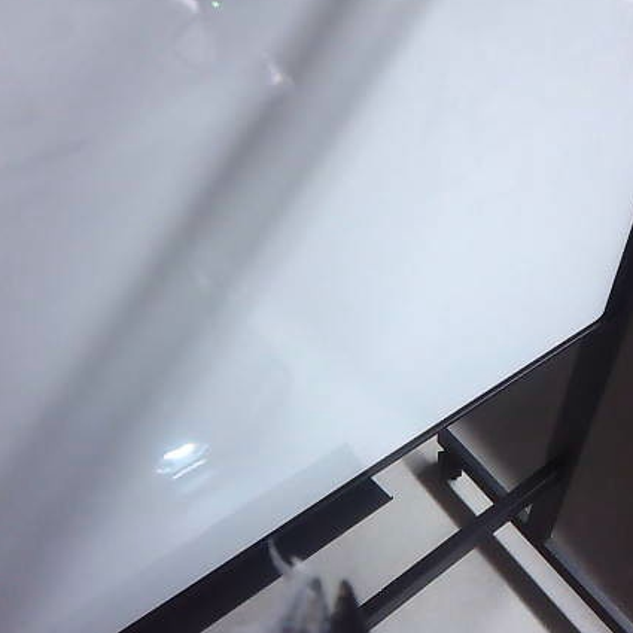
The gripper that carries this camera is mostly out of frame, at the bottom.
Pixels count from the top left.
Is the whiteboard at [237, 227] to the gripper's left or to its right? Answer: For the whiteboard at [237, 227], it's left.
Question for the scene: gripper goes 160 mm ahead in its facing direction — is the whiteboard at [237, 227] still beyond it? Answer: Yes
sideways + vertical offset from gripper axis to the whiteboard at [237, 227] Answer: Go 73 mm to the left and 40 mm down.
